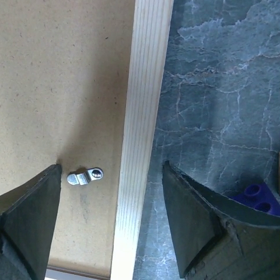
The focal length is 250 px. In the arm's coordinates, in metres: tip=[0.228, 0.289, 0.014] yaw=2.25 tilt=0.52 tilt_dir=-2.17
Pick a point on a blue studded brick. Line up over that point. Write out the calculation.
Blue studded brick: pixel (256, 195)
Going straight down, the gripper lands at: (112, 166)
Error right in the image ≈ 0.081 m
Error up in the image ≈ -0.006 m
Image right, in the arm's axes = (cos(yaw), sin(yaw)) = (cos(2.25), sin(2.25)) = (-0.628, 0.778)
Image up, in the arm's axes = (-sin(yaw), cos(yaw)) = (-0.778, -0.628)
Move = error right × image right + error up × image up = 0.081 × (-0.628, 0.778) + (-0.006) × (-0.778, -0.628) = (-0.046, 0.067) m
Goal = tip + move = (0.228, 0.289) + (-0.046, 0.067) = (0.182, 0.356) m
Length of the move = √((-0.046)² + 0.067²) = 0.081 m
Lined up before moving (within 0.02 m)? 0.081 ≥ 0.02, so no
